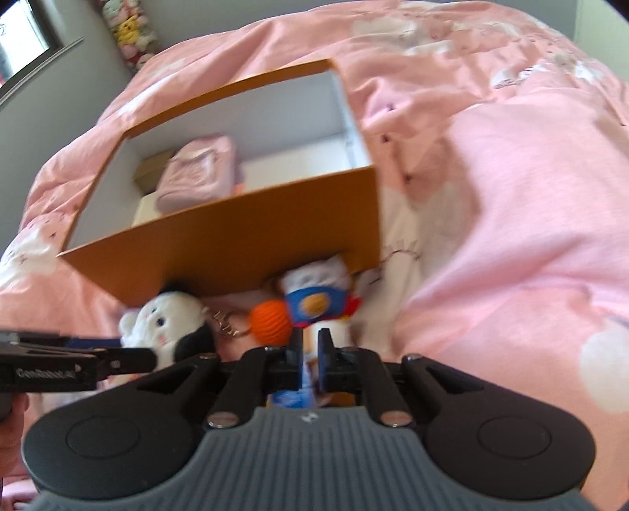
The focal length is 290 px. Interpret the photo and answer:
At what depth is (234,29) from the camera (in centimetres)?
142.8

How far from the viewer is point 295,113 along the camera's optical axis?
1.121ft

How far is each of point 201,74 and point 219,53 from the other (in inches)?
2.12

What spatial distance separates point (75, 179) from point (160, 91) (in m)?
0.257

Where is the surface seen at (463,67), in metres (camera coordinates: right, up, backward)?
(0.288, 0.370, -0.405)

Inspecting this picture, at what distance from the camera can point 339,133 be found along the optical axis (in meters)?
0.373

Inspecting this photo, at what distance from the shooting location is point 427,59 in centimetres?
41.0

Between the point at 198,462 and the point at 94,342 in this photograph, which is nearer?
the point at 198,462

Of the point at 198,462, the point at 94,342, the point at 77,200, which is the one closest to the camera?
the point at 198,462

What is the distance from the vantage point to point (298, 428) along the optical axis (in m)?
0.053

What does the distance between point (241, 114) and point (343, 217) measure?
23.5 cm

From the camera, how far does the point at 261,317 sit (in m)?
0.230

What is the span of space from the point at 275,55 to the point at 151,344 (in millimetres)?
486

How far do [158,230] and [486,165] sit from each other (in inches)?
9.89

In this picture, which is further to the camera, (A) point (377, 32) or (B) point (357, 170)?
(A) point (377, 32)

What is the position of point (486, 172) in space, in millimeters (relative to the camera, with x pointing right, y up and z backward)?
(131, 68, -182)

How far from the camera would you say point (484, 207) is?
179 mm

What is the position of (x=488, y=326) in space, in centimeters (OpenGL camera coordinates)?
(11.7, -4.1, -16.6)

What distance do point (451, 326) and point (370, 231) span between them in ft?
0.307

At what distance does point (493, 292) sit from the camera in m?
0.179

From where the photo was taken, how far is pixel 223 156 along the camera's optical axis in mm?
323

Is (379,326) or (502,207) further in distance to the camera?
(379,326)

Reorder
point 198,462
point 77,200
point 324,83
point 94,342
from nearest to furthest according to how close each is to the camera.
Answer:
point 198,462
point 94,342
point 324,83
point 77,200
